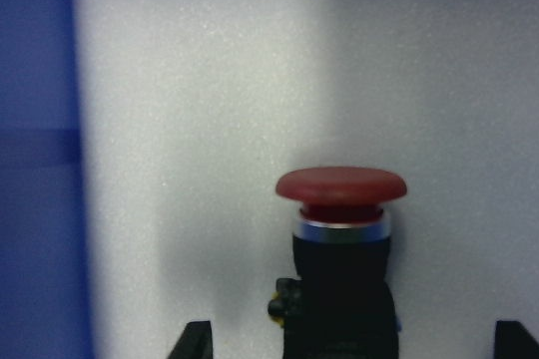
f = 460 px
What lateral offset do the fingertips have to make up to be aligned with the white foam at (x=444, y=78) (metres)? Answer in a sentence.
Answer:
Seen from the wrist camera, the white foam at (x=444, y=78) is offset from the fingertips by 0.03 metres right.
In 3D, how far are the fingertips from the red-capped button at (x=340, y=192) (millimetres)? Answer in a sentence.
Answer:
The distance separating the red-capped button at (x=340, y=192) from the fingertips is 63 millimetres.
